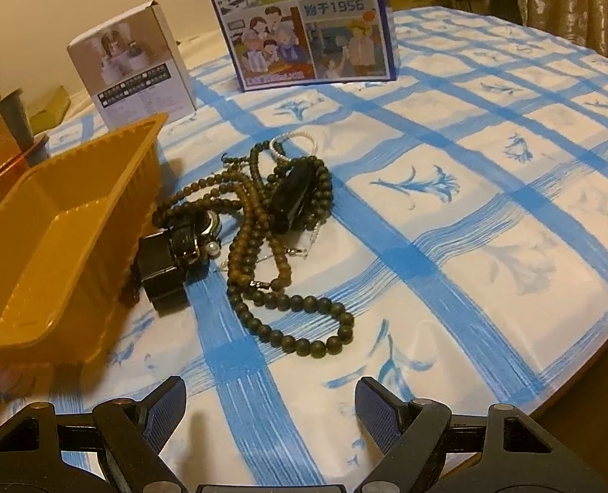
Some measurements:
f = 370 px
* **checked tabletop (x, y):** (521, 199)
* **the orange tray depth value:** 27.9 cm
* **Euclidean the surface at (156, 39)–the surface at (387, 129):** 33.6 cm
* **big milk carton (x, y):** no big milk carton visible
